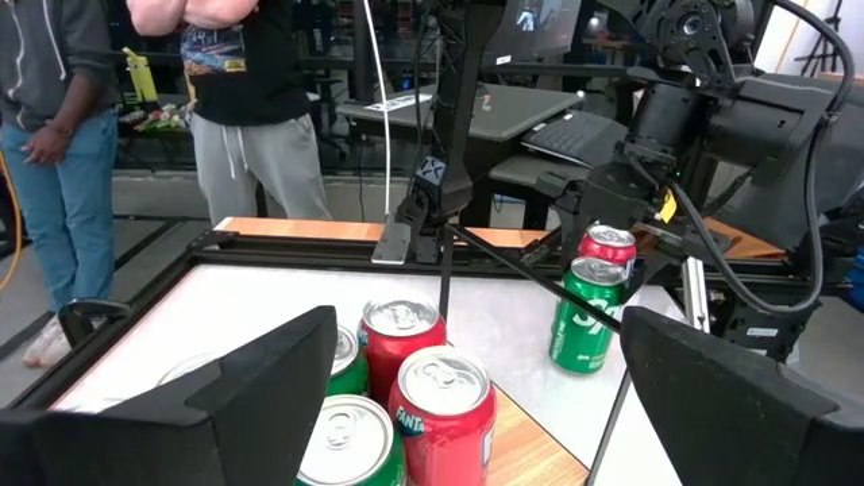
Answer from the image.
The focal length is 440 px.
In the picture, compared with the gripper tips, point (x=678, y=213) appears higher.
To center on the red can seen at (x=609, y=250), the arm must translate right.
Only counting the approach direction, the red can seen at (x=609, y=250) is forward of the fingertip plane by 13 inches.
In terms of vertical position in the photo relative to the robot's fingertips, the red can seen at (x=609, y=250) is further up.
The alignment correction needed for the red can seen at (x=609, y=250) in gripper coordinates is 7 inches right and 4 inches down.
